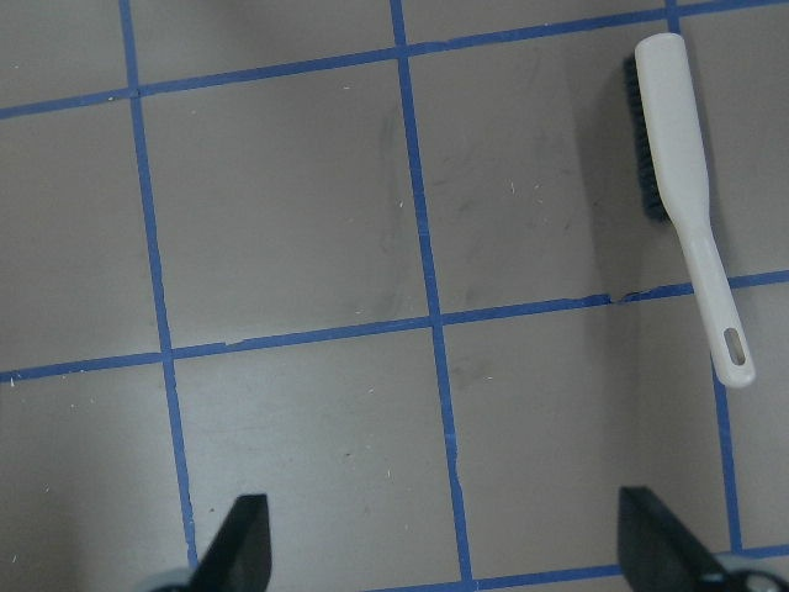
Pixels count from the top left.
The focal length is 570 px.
Q: How far to go forward till I'm level with the handle at pixel (730, 350)?
A: Roughly 25.8 centimeters
Q: How far should you strafe to line up with the handle at pixel (730, 350)?
A: Right: 22.8 centimeters
